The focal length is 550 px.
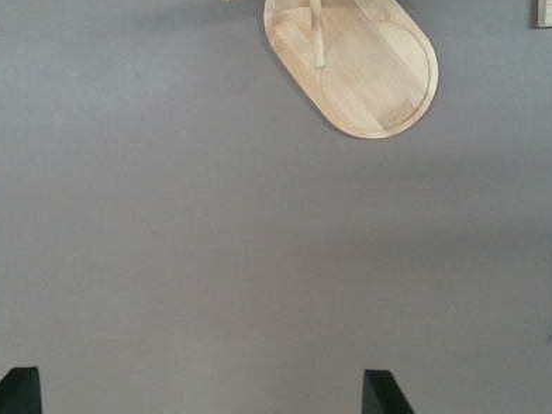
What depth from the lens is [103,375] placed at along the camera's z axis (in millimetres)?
671

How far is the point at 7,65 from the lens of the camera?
0.602m

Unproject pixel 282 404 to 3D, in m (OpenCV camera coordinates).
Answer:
(0.007, 0.246, 0.684)

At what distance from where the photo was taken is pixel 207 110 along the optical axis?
61.7 cm

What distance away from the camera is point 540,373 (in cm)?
68.5

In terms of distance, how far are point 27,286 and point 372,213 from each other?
425 mm

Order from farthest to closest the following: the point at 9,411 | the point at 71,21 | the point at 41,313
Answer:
the point at 41,313 > the point at 71,21 > the point at 9,411

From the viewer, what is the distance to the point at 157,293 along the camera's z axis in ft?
2.147

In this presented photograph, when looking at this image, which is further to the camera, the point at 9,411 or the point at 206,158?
the point at 206,158

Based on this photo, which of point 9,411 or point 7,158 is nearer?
point 9,411

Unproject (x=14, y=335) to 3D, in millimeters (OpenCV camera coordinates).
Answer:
(-326, 161, 659)

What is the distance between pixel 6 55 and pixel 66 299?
0.974 feet

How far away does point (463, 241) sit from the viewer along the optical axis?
65.3 centimetres

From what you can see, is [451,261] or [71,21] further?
[451,261]

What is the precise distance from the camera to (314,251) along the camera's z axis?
0.650 metres

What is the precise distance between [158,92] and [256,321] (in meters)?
0.296

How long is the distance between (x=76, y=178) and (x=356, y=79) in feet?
1.118

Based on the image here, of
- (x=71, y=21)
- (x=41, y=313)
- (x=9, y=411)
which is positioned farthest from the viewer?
(x=41, y=313)

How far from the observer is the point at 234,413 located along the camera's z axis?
26.96 inches

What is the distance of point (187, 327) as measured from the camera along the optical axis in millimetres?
663

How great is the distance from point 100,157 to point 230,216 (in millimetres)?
166

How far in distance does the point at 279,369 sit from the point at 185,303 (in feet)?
0.466

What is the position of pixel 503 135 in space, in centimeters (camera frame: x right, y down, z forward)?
(25.5, -8.0, 63.2)
